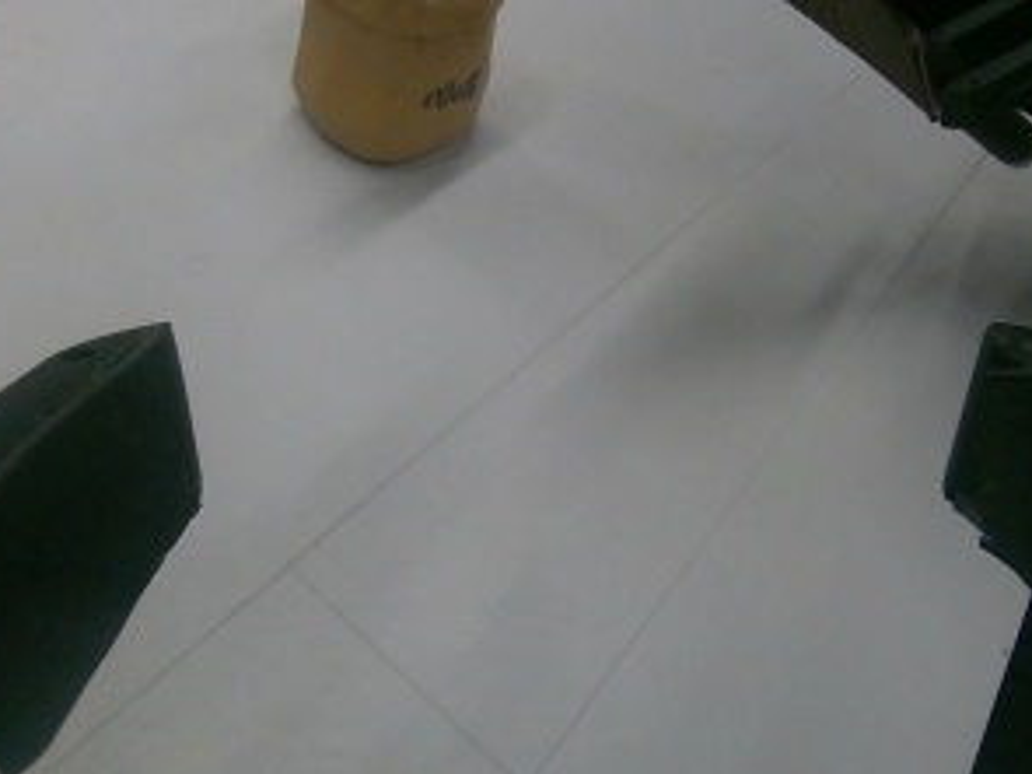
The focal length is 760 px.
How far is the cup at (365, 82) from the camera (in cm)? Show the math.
Physical span ≈ 7.9 cm
Endpoints: (295, 82), (484, 82)
Span in pixels = 484 - 295 = 189 px
Distance = focal length * physical span / span in pixels = 760 * 7.9 / 189 = 31.8 cm
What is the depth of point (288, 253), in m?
0.291
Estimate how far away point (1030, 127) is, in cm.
31.9
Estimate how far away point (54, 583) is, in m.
0.064
